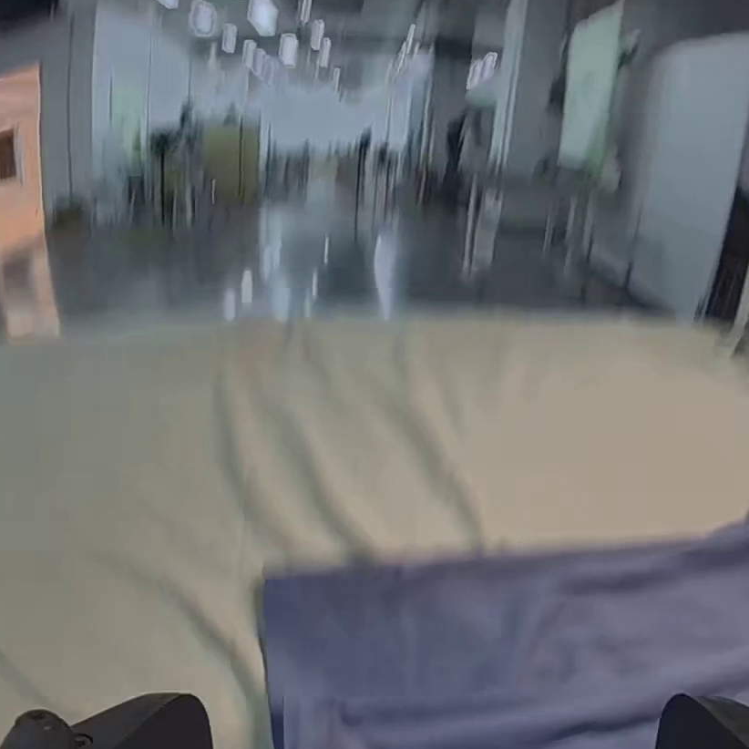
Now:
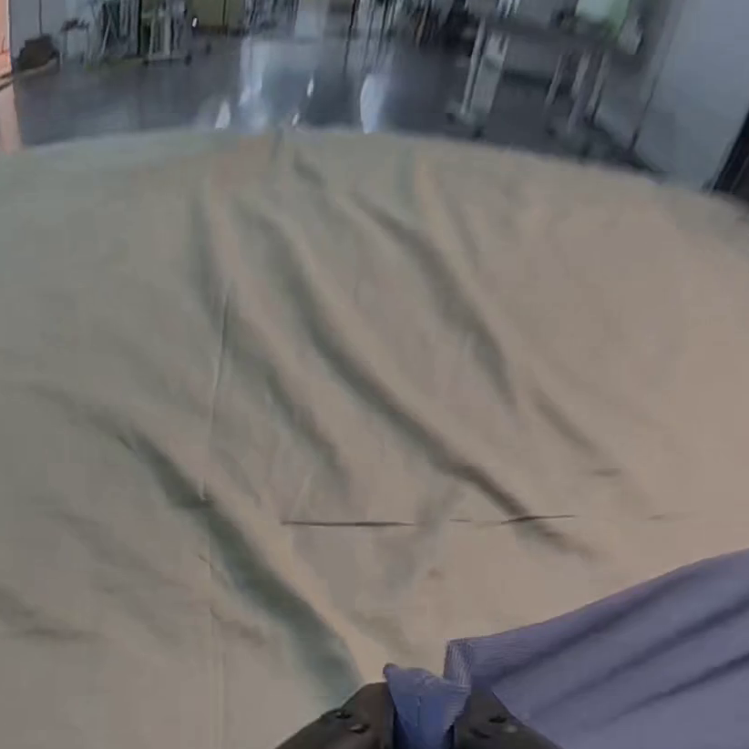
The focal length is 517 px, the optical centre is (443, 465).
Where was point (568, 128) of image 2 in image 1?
[565, 272]
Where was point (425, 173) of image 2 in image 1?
[420, 348]
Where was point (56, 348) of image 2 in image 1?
[105, 519]
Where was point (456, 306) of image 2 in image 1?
[442, 474]
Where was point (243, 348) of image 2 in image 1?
[261, 522]
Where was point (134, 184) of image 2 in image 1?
[165, 370]
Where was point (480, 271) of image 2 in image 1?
[464, 439]
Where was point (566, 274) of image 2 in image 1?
[543, 431]
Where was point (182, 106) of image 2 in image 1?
[207, 276]
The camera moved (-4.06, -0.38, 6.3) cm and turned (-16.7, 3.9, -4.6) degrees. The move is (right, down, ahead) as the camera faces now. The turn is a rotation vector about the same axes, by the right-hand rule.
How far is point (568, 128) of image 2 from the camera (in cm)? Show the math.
Same point in image 1: (565, 272)
Lens distortion: too large to triangulate
Depth by eye ≈ 296.6 cm
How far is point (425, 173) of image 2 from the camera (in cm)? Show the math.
Same point in image 1: (420, 348)
Lens distortion: too large to triangulate
Depth by eye ≈ 62.1 cm
